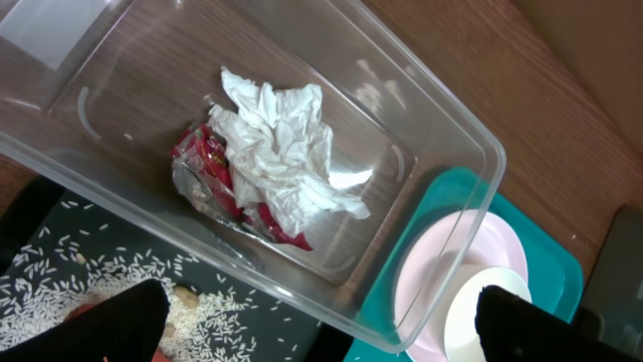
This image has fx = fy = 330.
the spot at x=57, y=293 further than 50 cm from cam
nope
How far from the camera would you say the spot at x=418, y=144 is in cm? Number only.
33.3
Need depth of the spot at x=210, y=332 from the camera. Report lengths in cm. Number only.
28.3
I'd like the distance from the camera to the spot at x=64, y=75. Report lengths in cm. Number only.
23.9
